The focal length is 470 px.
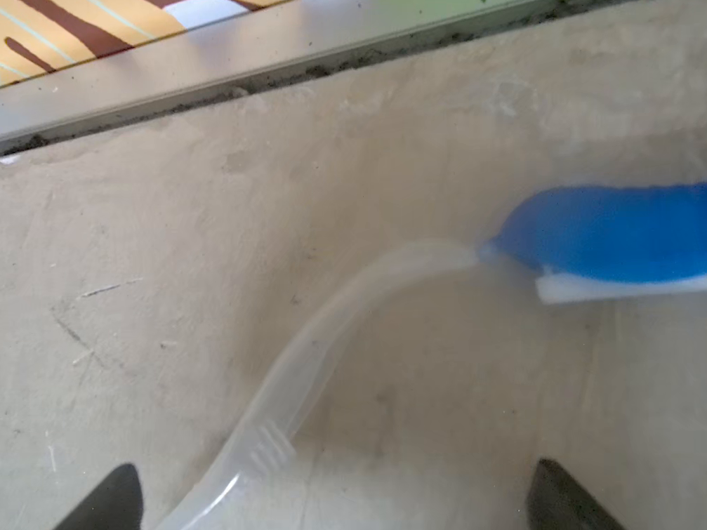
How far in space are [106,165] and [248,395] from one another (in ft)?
0.268

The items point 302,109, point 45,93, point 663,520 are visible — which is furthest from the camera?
point 45,93

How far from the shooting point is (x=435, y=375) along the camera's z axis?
0.112 m

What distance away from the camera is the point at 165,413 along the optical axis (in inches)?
5.04

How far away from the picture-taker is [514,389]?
4.24 inches

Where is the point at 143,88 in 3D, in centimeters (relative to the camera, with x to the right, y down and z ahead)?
(-7.1, -5.5, 15.2)

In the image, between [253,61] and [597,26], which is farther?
[253,61]

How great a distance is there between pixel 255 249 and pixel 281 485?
0.055 metres

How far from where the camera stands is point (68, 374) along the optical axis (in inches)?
5.41

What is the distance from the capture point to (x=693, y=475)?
99 millimetres

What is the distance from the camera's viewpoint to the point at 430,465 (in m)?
0.111

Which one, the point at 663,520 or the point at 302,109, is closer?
the point at 663,520

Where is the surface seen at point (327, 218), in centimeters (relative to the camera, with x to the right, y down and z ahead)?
(-0.7, -1.2, 12.3)

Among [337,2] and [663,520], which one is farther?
[337,2]

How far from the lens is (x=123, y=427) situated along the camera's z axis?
0.131 metres

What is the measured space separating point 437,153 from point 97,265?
104 mm

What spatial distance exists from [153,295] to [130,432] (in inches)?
1.36

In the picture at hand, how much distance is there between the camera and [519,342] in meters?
0.109

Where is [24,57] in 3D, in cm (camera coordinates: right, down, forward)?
(-13.0, -7.7, 17.5)

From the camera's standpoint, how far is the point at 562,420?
0.345ft

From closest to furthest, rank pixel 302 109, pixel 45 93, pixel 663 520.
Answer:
pixel 663 520 → pixel 302 109 → pixel 45 93

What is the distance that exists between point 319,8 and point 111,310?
0.354 feet

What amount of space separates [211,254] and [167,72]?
66 mm
